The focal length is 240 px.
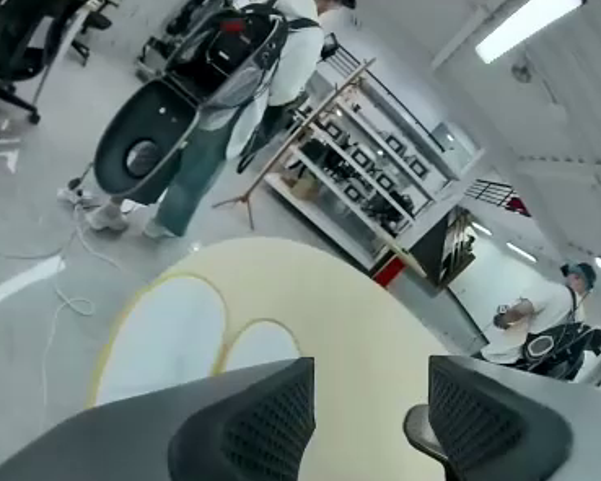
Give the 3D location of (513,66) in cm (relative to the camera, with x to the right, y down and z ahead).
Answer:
(161.3, -147.0, 124.3)

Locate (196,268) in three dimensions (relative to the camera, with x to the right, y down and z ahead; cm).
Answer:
(-16.0, 4.1, 38.2)

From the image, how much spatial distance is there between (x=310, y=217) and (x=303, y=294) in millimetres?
2763

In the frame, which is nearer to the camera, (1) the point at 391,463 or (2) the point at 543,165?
(1) the point at 391,463

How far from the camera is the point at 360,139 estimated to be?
2.99m

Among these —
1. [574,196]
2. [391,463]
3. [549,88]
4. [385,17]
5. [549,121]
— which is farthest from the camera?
[385,17]

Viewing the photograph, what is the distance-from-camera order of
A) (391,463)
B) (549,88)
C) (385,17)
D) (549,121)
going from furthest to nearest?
(385,17) → (549,121) → (549,88) → (391,463)

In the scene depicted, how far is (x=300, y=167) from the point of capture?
3.54 meters

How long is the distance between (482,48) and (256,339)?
2.60 metres

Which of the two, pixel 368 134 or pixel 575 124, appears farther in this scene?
pixel 368 134

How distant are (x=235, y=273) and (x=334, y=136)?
298.0 cm

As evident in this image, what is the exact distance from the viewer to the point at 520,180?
109.30 inches

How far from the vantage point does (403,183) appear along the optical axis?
9.939 ft

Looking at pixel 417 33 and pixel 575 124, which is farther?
pixel 417 33

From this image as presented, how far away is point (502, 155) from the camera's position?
2.75 m

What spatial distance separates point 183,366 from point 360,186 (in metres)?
3.15

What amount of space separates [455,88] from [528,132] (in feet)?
4.00

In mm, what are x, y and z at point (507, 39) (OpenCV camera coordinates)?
(1425, -1565, 1101)

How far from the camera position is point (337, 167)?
3.25 m

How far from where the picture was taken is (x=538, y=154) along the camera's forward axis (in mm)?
2175

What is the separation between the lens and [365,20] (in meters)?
2.72

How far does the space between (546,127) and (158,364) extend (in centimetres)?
350.7

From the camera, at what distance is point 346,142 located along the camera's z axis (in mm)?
3016
